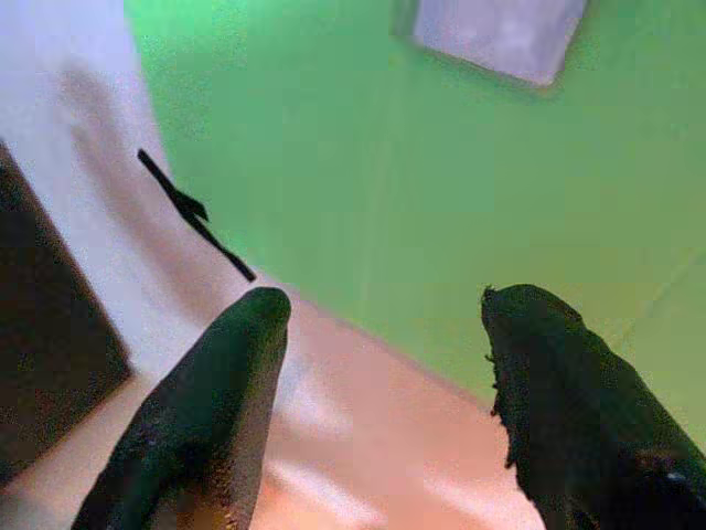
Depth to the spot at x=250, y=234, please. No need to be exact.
about 30 centimetres

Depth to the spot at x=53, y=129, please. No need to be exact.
about 37 centimetres

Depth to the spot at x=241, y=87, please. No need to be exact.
about 22 centimetres

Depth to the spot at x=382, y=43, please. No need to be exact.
about 17 centimetres

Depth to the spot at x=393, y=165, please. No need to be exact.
about 20 centimetres

